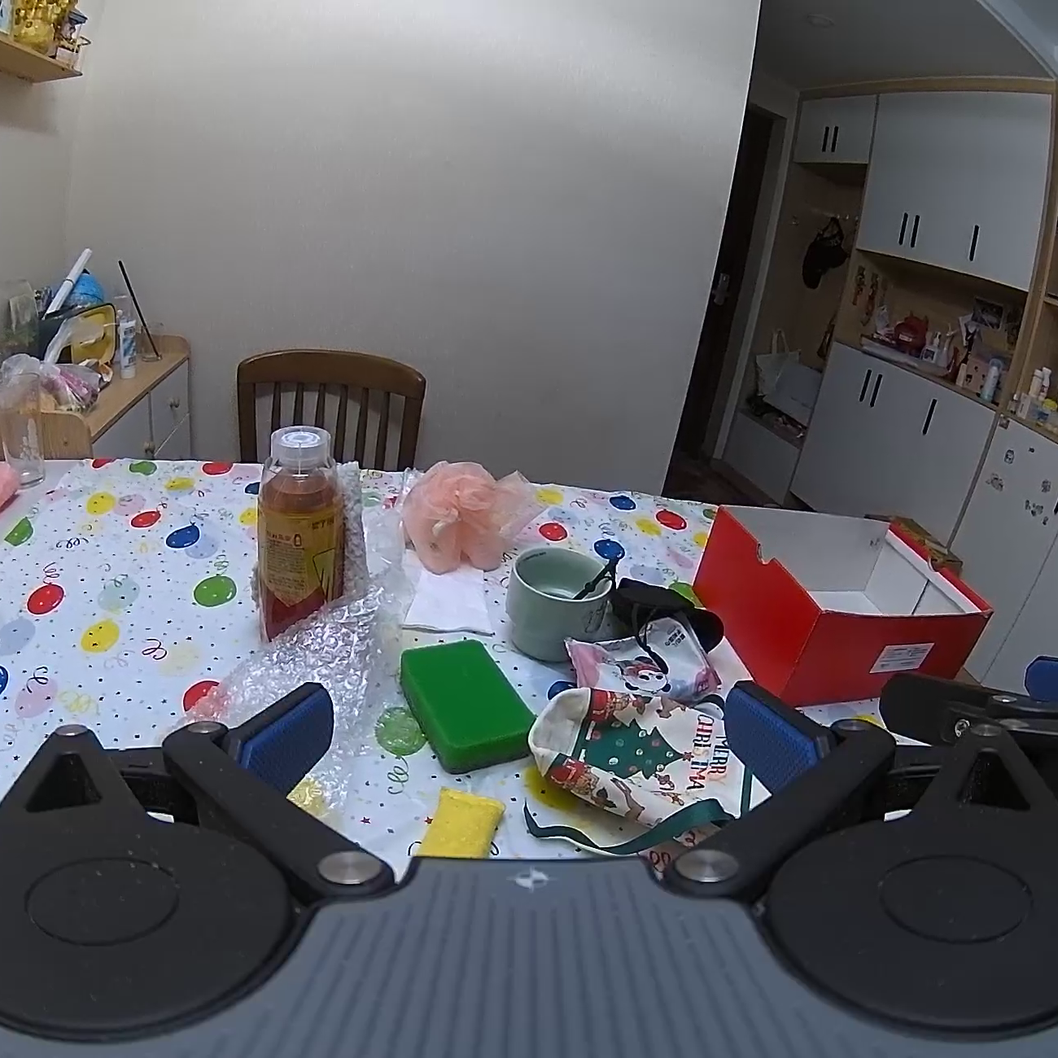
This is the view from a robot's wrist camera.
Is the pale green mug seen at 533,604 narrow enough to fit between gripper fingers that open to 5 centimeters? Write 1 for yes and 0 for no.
0
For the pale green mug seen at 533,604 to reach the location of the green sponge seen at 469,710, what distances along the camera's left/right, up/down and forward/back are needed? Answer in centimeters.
4.4 centimeters to the left, 6.6 centimeters down, 7.4 centimeters back
